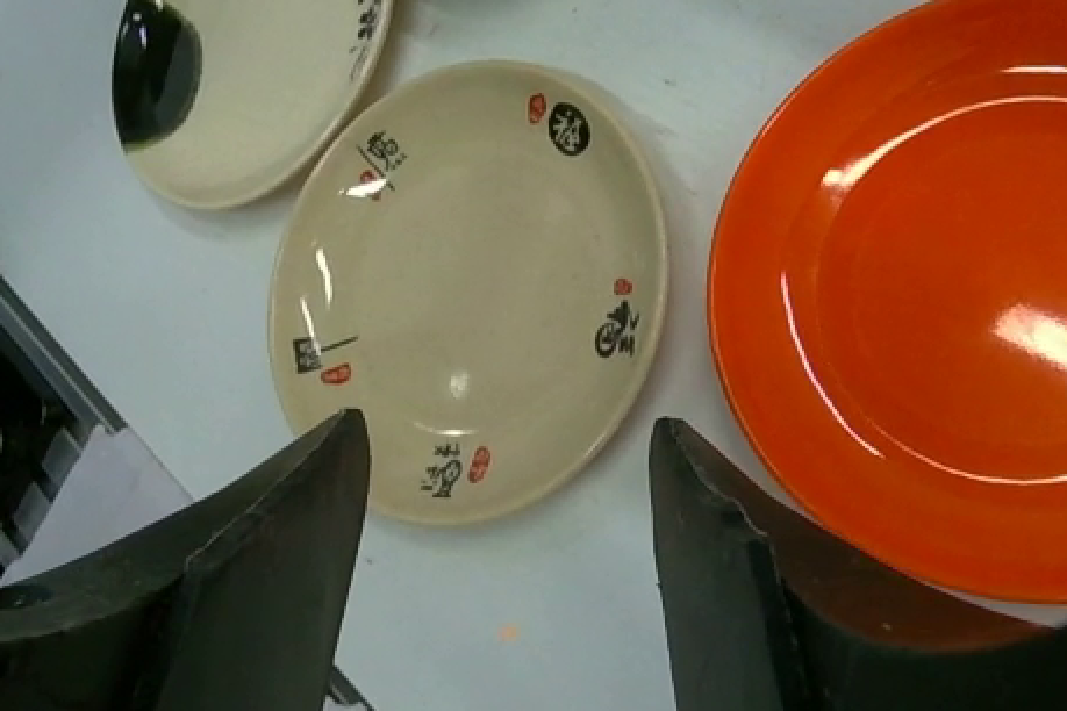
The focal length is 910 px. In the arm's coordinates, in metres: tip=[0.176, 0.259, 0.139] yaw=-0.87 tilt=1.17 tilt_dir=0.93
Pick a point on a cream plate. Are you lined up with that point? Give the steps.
Cream plate: pixel (468, 291)
Where the gripper would land, going straight down: (732, 484)
Gap right in the picture ~ -0.087 m
Gap up in the picture ~ 0.066 m
Picture right, in the arm's axes = (cos(yaw), sin(yaw)) = (cos(-0.87), sin(-0.87)) = (0.645, -0.764)
Picture up, in the arm's axes = (-sin(yaw), cos(yaw)) = (0.764, 0.645)
Move = gap right * picture right + gap up * picture up = -0.087 * (0.645, -0.764) + 0.066 * (0.764, 0.645) = (-0.006, 0.109) m
Target = tip + move = (0.176, 0.259) + (-0.006, 0.109) = (0.170, 0.368) m
Length of the move = sqrt((-0.006)**2 + 0.109**2) = 0.109 m
Lined up (within 0.02 m)? 0.109 >= 0.02, so no
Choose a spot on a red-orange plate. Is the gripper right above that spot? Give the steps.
Red-orange plate: pixel (1000, 256)
Where the gripper would land, going straight down: (732, 484)
Gap right in the picture ~ 0.073 m
Gap up in the picture ~ 0.055 m
Picture right, in the arm's axes = (cos(yaw), sin(yaw)) = (cos(-0.87), sin(-0.87)) = (0.645, -0.764)
Picture up, in the arm's axes = (-sin(yaw), cos(yaw)) = (0.764, 0.645)
Move = gap right * picture right + gap up * picture up = 0.073 * (0.645, -0.764) + 0.055 * (0.764, 0.645) = (0.089, -0.020) m
Target = tip + move = (0.176, 0.259) + (0.089, -0.020) = (0.265, 0.239) m
Length of the move = sqrt(0.089**2 + (-0.020)**2) = 0.091 m
Lined up (within 0.02 m)? 0.091 >= 0.02, so no
